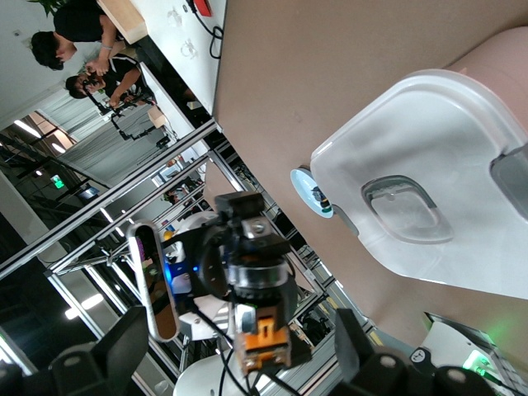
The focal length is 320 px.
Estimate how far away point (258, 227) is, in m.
0.32
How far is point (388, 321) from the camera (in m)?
1.20
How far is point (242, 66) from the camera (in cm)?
82.1
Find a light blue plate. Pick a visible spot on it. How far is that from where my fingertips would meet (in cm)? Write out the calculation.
Where the fingertips would meet: pixel (245, 315), depth ≈ 16.4 cm
Light blue plate: pixel (303, 181), depth ≈ 95.1 cm
Forward = object depth - fingertip depth = 95.1 - 16.4 = 78.7 cm
Right of the fingertips ≈ 12.1 cm
Down from the fingertips ≈ -11.1 cm
Distance = sqrt(forward^2 + right^2 + down^2) = sqrt(78.7^2 + 12.1^2 + (-11.1)^2) = 80.4 cm
